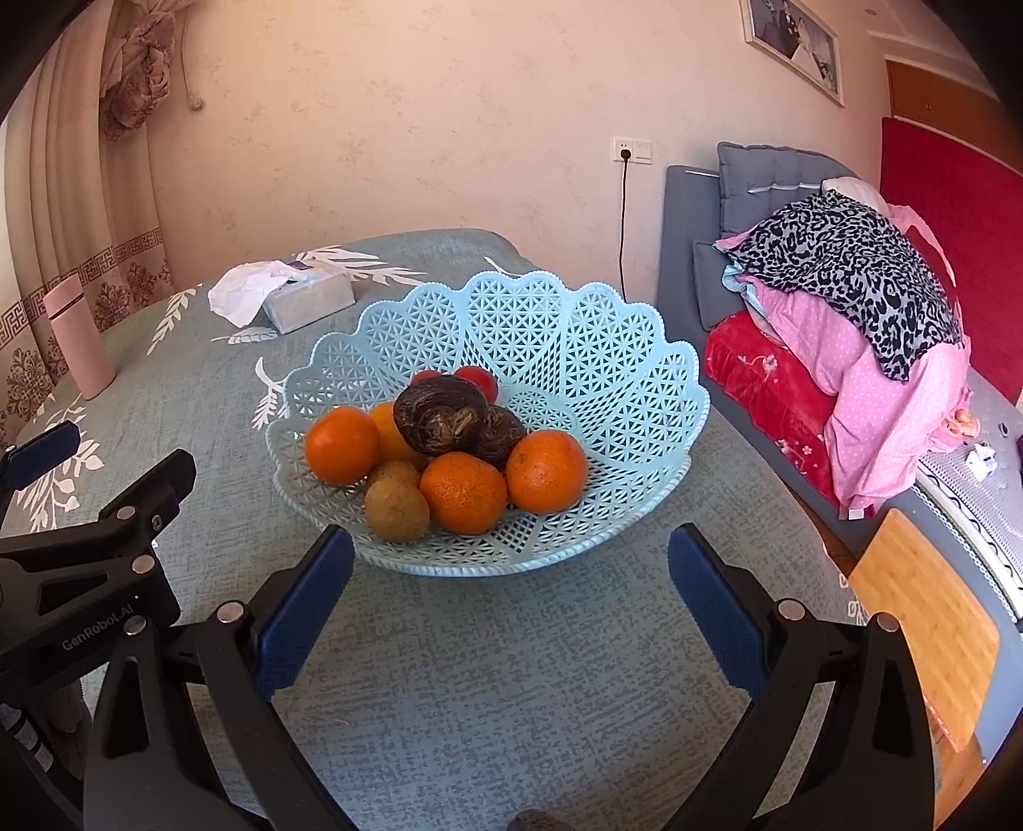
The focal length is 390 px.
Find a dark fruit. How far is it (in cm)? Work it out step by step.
Pixel: (442, 413)
Endpoints: (394, 422), (487, 408)
Span in the image = √((487 - 394)² + (422 - 408)²) = 94 px
Actual span ≈ 4.1 cm
Distance = focal length · actual span / span in the image = 390 · 4.1 / 94 = 17.0 cm
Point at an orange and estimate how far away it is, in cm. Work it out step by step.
Pixel: (467, 491)
Endpoints: (423, 474), (503, 514)
Span in the image = √((503 - 423)² + (514 - 474)²) = 89 px
Actual span ≈ 3.8 cm
Distance = focal length · actual span / span in the image = 390 · 3.8 / 89 = 16.7 cm
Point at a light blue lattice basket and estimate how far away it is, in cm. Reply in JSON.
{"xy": [587, 365], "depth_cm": 24.1}
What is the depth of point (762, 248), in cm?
103.9
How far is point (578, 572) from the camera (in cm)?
15.7
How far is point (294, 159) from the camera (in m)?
0.79
